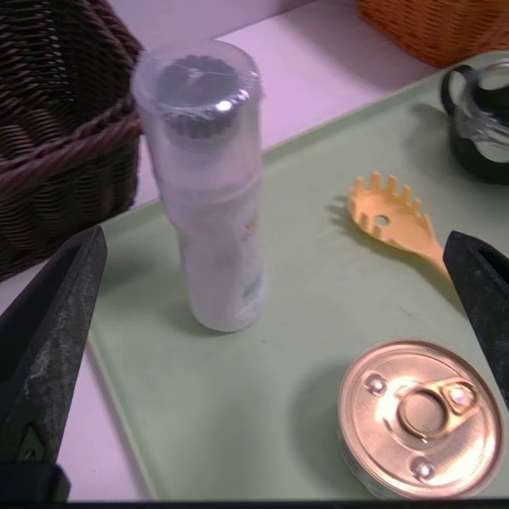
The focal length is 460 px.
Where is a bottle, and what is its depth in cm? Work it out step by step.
Position in the image: (210, 191)
Edge pixels: (161, 198), (262, 173)
Size in pixels = √((262 - 161)² + (198 - 173)²) = 104 px
Actual size ≈ 3.8 cm
Distance from the camera = focal length × actual size / size in pixels = 460 × 3.8 / 104 = 16.8 cm
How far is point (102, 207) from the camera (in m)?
0.275
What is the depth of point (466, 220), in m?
0.284
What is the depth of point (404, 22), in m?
0.366
